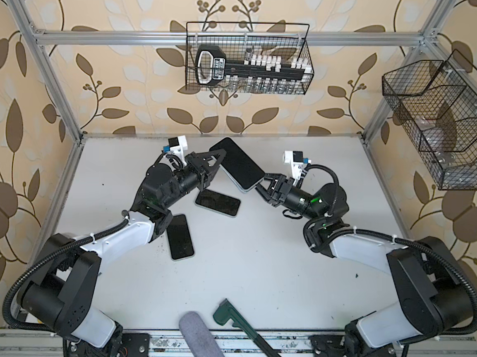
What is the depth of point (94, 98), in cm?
112.9
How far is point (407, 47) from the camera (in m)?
0.95
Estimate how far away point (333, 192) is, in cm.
65.7
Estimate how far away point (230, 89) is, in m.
0.90
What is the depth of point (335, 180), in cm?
64.6
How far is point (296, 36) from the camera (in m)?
0.91
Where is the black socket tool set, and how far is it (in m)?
(254, 73), 0.850 m
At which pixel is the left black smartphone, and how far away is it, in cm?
(178, 234), 95.1 cm
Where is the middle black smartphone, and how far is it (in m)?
(204, 195), 1.046 m
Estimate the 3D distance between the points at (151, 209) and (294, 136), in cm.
78.5
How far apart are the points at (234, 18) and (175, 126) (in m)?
0.47
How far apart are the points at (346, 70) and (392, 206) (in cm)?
50.2
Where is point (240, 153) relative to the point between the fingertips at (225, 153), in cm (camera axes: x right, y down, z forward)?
3.7, 0.1, -0.4
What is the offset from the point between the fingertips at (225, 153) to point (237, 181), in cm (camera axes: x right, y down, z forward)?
2.6, 6.9, -4.3
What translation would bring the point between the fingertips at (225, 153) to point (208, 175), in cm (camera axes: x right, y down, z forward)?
-4.3, 5.5, -5.2
